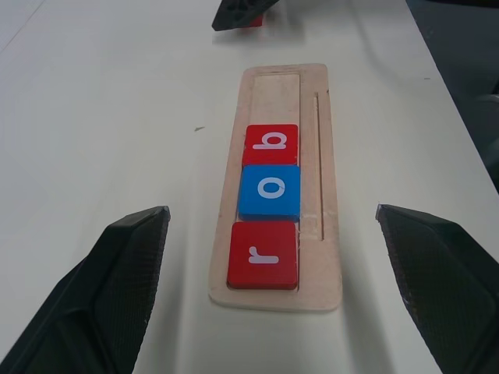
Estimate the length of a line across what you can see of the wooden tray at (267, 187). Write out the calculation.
Physical size ≈ 5.5 cm
Edges: (223, 187), (335, 187)
Apparent size = 335 − 223 = 112 px
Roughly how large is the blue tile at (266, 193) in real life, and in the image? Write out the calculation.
Physical size ≈ 2.7 cm
Edges: (240, 193), (299, 193)
Apparent size = 299 − 240 = 59 px
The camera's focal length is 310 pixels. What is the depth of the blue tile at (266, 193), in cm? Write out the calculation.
Depth = focal length × physical size / apparent size = 310 × 2.7 / 59 = 14.2 cm
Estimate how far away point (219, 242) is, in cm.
13.8
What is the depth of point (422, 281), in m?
0.079
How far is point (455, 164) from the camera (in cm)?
15.3
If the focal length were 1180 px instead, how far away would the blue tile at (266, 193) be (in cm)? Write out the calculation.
Depth = focal length × physical size / apparent size = 1180 × 2.7 / 59 = 54.0 cm
